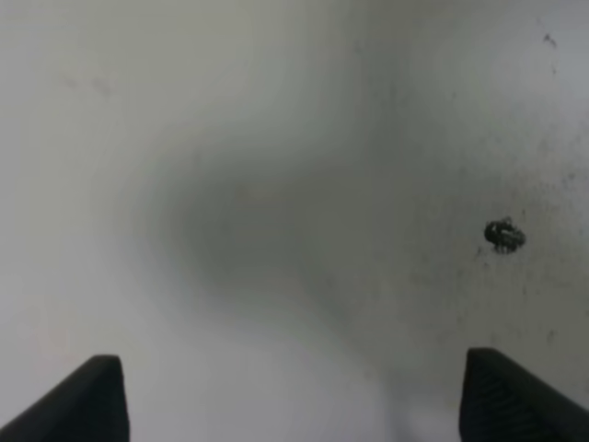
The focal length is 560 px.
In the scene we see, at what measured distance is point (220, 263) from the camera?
0.666 feet

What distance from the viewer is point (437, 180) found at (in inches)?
7.13

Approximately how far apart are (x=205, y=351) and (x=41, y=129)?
116 millimetres

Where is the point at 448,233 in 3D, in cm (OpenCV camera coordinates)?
(4.8, 0.3, 17.9)

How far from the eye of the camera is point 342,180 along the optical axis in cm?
19.1

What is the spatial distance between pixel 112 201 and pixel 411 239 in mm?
117

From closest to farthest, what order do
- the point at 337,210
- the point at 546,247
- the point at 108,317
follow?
the point at 546,247 → the point at 337,210 → the point at 108,317

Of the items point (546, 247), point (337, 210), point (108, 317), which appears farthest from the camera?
point (108, 317)

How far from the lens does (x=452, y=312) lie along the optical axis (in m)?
0.176

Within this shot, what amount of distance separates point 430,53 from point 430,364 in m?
0.101

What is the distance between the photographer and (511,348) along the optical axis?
0.558 feet

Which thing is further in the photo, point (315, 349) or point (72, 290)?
point (72, 290)

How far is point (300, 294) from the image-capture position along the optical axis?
0.631ft

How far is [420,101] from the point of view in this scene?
185mm

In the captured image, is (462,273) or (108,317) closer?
(462,273)

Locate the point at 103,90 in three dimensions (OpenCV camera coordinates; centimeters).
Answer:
(-7.8, -5.3, 22.5)

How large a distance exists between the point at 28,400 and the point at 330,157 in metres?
0.154

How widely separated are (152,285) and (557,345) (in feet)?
0.457

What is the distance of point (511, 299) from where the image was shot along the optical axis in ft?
0.561

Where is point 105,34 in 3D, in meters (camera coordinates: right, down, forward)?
(-0.078, -0.076, 0.227)

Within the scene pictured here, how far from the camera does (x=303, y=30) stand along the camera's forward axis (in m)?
0.201

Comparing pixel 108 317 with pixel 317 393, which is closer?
pixel 317 393

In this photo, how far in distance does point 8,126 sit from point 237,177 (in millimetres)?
108
